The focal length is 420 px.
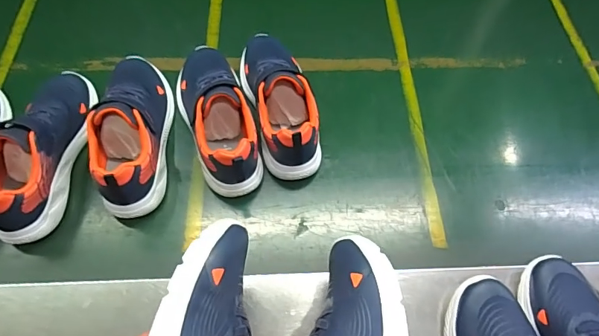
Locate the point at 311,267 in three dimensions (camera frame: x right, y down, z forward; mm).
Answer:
(17, 135, 569)

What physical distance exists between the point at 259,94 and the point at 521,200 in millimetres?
422

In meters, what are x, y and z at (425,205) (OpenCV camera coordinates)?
(0.185, 0.056, 0.617)

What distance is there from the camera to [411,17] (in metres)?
0.780

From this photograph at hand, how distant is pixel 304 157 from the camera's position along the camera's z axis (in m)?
0.589

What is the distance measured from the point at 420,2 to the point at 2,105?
29.05 inches

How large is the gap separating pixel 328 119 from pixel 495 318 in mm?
369

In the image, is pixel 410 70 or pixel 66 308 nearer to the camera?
pixel 66 308

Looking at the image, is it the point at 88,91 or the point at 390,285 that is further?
the point at 88,91

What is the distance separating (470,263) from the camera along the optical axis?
0.579 metres

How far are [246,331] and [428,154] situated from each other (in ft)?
1.332

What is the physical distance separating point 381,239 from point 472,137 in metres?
0.240

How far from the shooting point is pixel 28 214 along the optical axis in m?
0.528

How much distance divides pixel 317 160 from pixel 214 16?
14.15 inches

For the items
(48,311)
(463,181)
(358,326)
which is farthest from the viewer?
(463,181)

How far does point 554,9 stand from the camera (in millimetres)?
816

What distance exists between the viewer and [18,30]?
738mm

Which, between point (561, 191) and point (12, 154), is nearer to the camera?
point (12, 154)

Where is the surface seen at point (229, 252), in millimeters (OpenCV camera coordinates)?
(-70, 84, 414)

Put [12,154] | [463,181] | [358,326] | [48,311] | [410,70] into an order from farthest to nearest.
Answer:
[410,70] > [463,181] > [12,154] > [48,311] > [358,326]

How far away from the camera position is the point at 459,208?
0.616 metres

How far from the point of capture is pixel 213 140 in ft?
2.016

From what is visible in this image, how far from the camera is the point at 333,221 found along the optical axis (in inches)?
23.81
